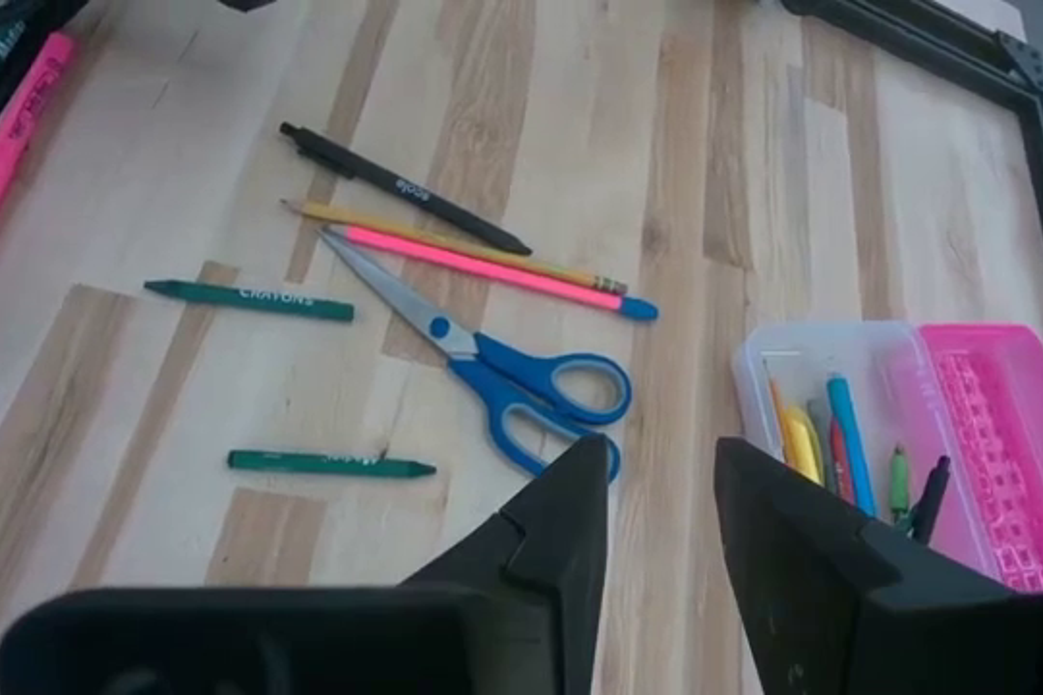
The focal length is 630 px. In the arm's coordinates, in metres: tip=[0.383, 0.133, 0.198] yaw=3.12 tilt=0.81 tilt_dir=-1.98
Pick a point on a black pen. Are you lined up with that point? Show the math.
Black pen: at (317, 147)
Where the gripper would land, going straight down: (456, 545)
Offset right in the picture ≈ -0.091 m
Offset up in the picture ≈ 0.197 m
Picture right, in the arm's axes = (cos(yaw), sin(yaw)) = (cos(3.12), sin(3.12)) = (-1.000, 0.022)
Picture up, in the arm's axes = (-sin(yaw), cos(yaw)) = (-0.022, -1.000)
Move = offset right * picture right + offset up * picture up = -0.091 * (-1.000, 0.022) + 0.197 * (-0.022, -1.000) = (0.087, -0.199) m
Target = tip + move = (0.383, 0.133) + (0.087, -0.199) = (0.470, -0.066) m
Length of the move = sqrt(0.087^2 + (-0.199)^2) = 0.217 m
Lined up (within 0.02 m)? 0.217 >= 0.02, so no
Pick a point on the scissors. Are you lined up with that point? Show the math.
Scissors: at (510, 377)
Where the gripper would land, going straight down: (456, 545)
Offset right in the picture ≈ 0.019 m
Offset up in the picture ≈ 0.083 m
Picture right, in the arm's axes = (cos(yaw), sin(yaw)) = (cos(3.12), sin(3.12)) = (-1.000, 0.022)
Picture up, in the arm's axes = (-sin(yaw), cos(yaw)) = (-0.022, -1.000)
Move = offset right * picture right + offset up * picture up = 0.019 * (-1.000, 0.022) + 0.083 * (-0.022, -1.000) = (-0.021, -0.083) m
Target = tip + move = (0.383, 0.133) + (-0.021, -0.083) = (0.362, 0.050) m
Length of the move = sqrt((-0.021)^2 + (-0.083)^2) = 0.086 m
Lined up (within 0.02 m)? 0.086 >= 0.02, so no
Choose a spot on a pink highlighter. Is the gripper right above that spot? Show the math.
Pink highlighter: at (20, 114)
Where the gripper would land, going straight down: (456, 545)
Offset right in the picture ≈ -0.214 m
Offset up in the picture ≈ 0.181 m
Picture right, in the arm's axes = (cos(yaw), sin(yaw)) = (cos(3.12), sin(3.12)) = (-1.000, 0.022)
Picture up, in the arm's axes = (-sin(yaw), cos(yaw)) = (-0.022, -1.000)
Move = offset right * picture right + offset up * picture up = -0.214 * (-1.000, 0.022) + 0.181 * (-0.022, -1.000) = (0.210, -0.186) m
Target = tip + move = (0.383, 0.133) + (0.210, -0.186) = (0.593, -0.053) m
Length of the move = sqrt(0.210^2 + (-0.186)^2) = 0.281 m
Lined up (within 0.02 m)? 0.281 >= 0.02, so no
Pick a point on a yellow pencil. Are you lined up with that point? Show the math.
Yellow pencil: at (329, 213)
Where the gripper would land, going straight down: (456, 545)
Offset right in the picture ≈ -0.079 m
Offset up in the picture ≈ 0.160 m
Picture right, in the arm's axes = (cos(yaw), sin(yaw)) = (cos(3.12), sin(3.12)) = (-1.000, 0.022)
Picture up, in the arm's axes = (-sin(yaw), cos(yaw)) = (-0.022, -1.000)
Move = offset right * picture right + offset up * picture up = -0.079 * (-1.000, 0.022) + 0.160 * (-0.022, -1.000) = (0.075, -0.162) m
Target = tip + move = (0.383, 0.133) + (0.075, -0.162) = (0.458, -0.029) m
Length of the move = sqrt(0.075^2 + (-0.162)^2) = 0.179 m
Lined up (within 0.02 m)? 0.179 >= 0.02, so no
